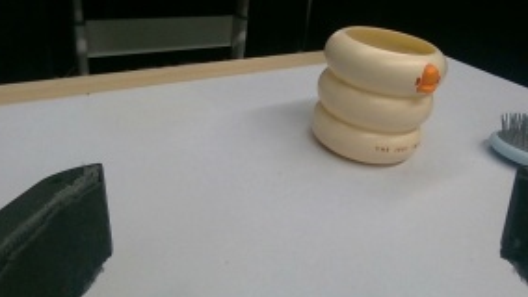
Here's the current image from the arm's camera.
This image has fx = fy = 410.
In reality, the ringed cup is 9.6 cm wide.
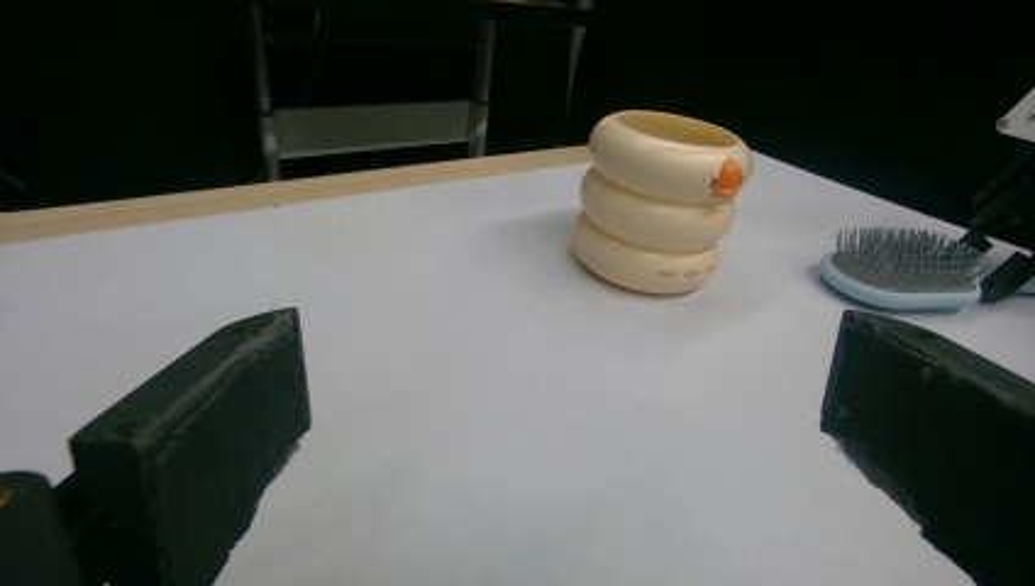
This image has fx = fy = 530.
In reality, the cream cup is 9.6 cm wide.
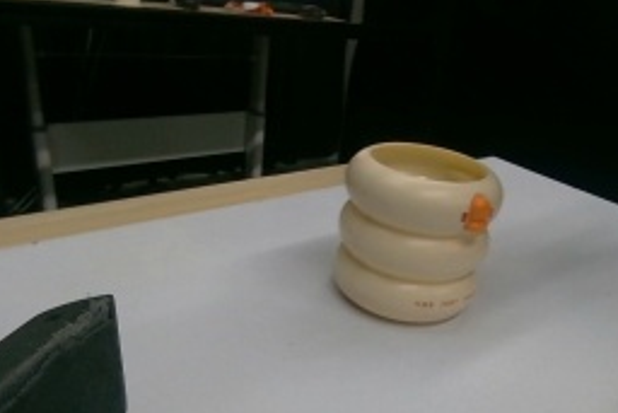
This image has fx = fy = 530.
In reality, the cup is 9.7 cm wide.
